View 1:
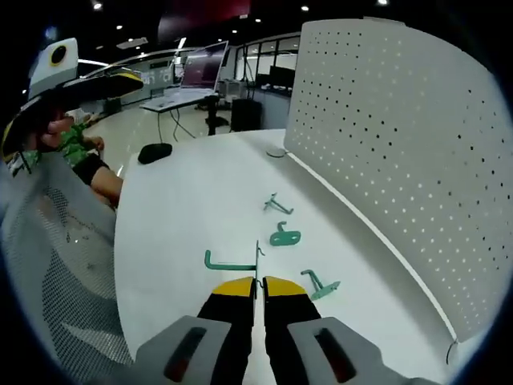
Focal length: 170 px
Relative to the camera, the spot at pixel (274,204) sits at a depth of 29.4 cm.
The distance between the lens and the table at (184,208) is 26.3 cm.
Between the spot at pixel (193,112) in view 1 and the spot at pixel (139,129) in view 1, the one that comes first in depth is the spot at pixel (139,129) in view 1.
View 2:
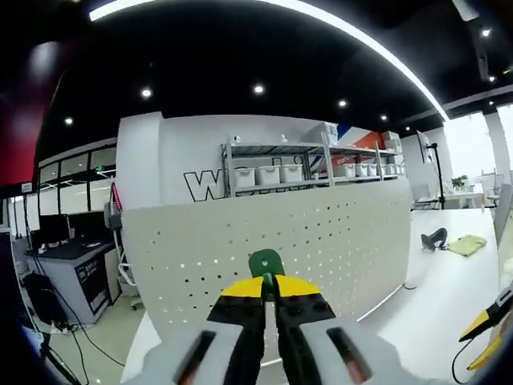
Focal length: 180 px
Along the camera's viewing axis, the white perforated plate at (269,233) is 27.1 cm out.
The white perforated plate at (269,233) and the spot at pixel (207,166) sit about 251.8 cm from each other.
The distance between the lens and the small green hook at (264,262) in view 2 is 12.3 cm.
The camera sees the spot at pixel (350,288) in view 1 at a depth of 18.2 cm.
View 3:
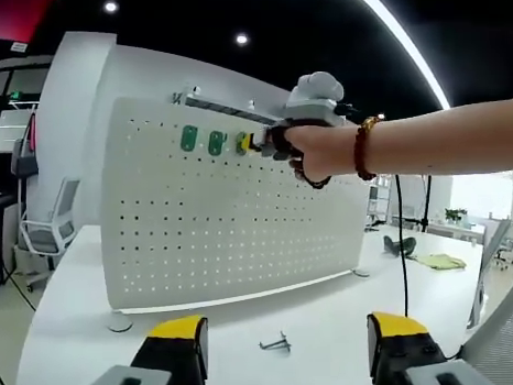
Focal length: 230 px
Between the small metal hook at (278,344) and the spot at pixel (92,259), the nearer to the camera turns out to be the small metal hook at (278,344).
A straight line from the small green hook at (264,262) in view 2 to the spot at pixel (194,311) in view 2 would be 20.7 cm long.
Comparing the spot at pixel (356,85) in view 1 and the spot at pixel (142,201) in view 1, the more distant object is the spot at pixel (142,201) in view 1.
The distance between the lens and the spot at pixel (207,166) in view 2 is 262.6 cm.
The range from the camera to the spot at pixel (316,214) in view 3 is 56.2 cm.
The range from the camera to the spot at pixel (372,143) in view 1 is 22.9 cm.
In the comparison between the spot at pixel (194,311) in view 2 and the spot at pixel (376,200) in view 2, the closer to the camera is the spot at pixel (194,311) in view 2.
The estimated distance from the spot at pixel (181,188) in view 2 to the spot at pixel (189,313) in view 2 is 249.1 cm.
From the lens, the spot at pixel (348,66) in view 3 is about 295.2 cm away.
